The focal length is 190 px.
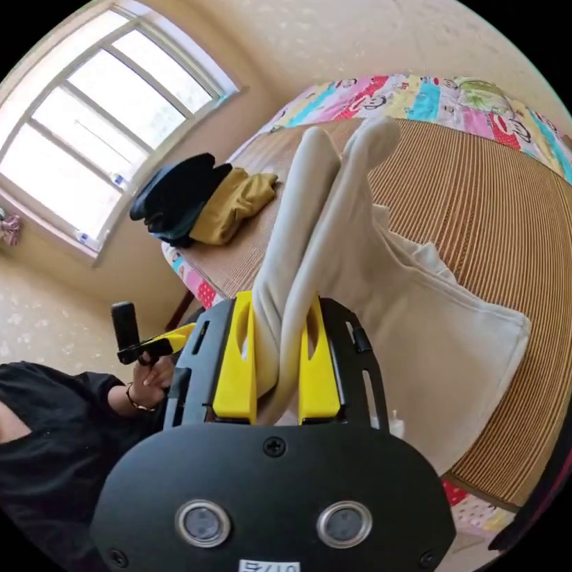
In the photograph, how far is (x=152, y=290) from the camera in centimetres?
178.3

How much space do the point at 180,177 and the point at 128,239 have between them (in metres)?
1.22

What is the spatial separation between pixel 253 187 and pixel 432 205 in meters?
0.65

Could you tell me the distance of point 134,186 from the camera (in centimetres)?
134.9

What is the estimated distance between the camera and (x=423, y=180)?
0.46m

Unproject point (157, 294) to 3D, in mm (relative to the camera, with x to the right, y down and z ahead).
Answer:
(-1392, 79, 1834)

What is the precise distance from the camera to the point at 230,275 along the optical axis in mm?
655

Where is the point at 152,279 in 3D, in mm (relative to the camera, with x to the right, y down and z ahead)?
(-1395, -86, 1743)

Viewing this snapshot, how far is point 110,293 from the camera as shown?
149.1 cm

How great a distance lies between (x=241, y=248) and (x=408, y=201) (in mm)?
566

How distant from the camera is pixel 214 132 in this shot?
60.46 inches

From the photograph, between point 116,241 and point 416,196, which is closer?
point 416,196

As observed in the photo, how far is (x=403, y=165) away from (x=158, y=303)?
2.32 metres

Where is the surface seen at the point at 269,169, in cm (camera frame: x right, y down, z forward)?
(-7.7, -59.2, 89.2)

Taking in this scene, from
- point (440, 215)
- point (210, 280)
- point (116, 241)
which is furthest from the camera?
point (116, 241)

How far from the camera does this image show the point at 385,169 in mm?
537

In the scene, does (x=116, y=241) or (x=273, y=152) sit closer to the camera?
(x=273, y=152)

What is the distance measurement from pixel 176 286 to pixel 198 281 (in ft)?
4.69

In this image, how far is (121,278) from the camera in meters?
1.53

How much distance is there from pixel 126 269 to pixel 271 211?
5.735 feet

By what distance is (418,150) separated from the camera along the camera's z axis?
0.50 m

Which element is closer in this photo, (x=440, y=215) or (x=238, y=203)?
(x=440, y=215)

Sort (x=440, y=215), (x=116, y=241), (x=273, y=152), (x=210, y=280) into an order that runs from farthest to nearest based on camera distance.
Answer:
1. (x=116, y=241)
2. (x=273, y=152)
3. (x=210, y=280)
4. (x=440, y=215)
